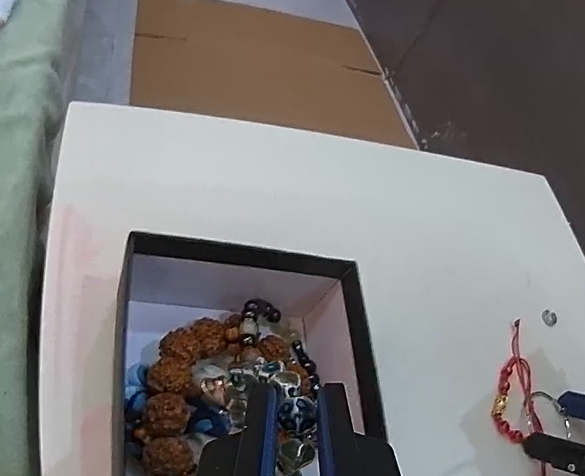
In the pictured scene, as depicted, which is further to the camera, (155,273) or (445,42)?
(445,42)

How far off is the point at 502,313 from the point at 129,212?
0.860 feet

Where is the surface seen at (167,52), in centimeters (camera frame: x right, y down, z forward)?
(-29.1, -43.8, 107.5)

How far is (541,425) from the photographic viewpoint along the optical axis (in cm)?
28.8

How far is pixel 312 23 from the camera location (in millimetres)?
1386

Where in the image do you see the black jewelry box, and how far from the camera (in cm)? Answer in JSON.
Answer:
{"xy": [364, 331], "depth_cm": 21.3}

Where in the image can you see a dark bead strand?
(294, 423)

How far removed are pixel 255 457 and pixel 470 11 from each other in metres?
1.184

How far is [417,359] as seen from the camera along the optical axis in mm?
283

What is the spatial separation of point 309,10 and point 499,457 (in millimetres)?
1446

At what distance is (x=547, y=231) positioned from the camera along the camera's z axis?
0.413 m

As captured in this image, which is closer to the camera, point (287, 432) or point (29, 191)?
point (287, 432)

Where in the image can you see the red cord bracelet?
(514, 403)

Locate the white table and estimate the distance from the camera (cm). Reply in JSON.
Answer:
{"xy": [290, 187], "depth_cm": 32.4}

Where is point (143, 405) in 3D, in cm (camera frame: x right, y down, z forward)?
(-5.9, 6.6, 18.1)

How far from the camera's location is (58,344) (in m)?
0.210

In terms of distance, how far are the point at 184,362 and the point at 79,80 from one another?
921 millimetres

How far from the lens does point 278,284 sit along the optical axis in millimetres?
230

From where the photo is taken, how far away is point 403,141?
1190mm

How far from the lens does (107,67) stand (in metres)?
0.983

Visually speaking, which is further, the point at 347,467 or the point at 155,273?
the point at 155,273
